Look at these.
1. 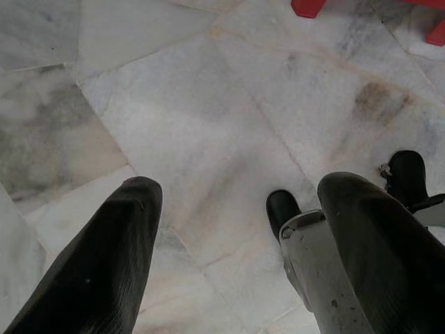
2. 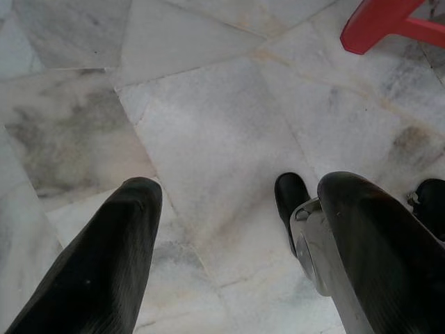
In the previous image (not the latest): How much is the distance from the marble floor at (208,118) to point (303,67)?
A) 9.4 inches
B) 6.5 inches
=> A
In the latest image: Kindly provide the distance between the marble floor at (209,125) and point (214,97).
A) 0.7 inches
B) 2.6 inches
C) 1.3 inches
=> B
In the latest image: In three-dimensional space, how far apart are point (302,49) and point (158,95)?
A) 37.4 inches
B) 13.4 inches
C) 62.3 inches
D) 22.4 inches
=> B
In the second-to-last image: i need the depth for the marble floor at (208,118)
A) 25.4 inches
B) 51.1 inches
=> A
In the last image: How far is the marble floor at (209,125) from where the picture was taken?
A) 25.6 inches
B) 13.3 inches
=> A
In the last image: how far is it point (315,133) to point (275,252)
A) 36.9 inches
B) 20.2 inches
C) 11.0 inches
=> C
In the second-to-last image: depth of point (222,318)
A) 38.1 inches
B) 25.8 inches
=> B
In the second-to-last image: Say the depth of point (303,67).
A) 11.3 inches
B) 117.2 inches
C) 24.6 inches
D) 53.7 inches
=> C
